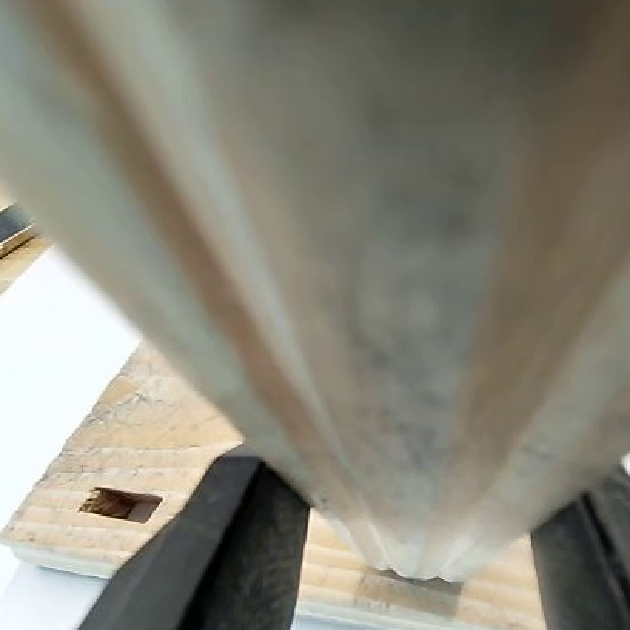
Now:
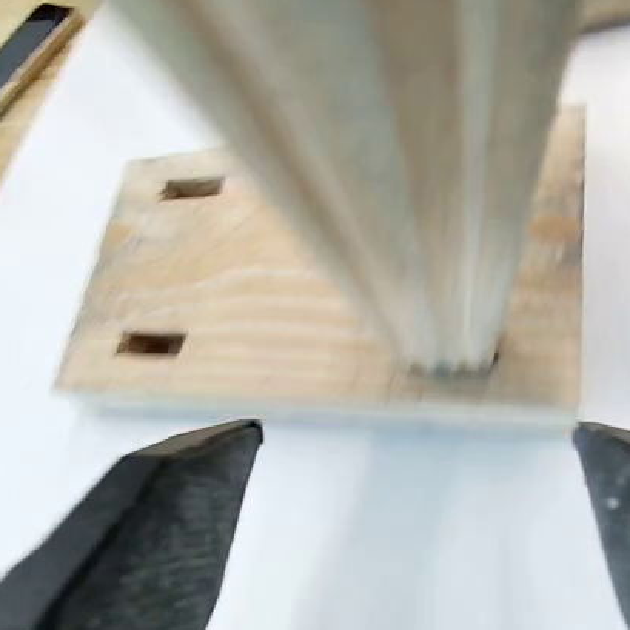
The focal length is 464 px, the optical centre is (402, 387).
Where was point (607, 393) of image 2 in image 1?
hidden
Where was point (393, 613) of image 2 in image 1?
out of view
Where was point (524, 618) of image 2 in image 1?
out of view
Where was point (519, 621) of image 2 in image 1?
out of view
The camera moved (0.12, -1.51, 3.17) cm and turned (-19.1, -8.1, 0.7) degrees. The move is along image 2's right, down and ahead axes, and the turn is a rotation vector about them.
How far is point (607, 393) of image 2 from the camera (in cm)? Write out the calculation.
Match in image 1: hidden, so can't triangulate
Depth ≈ 16.9 cm
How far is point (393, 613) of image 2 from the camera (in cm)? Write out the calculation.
Match in image 1: out of view, so can't triangulate
Depth ≈ 16.5 cm
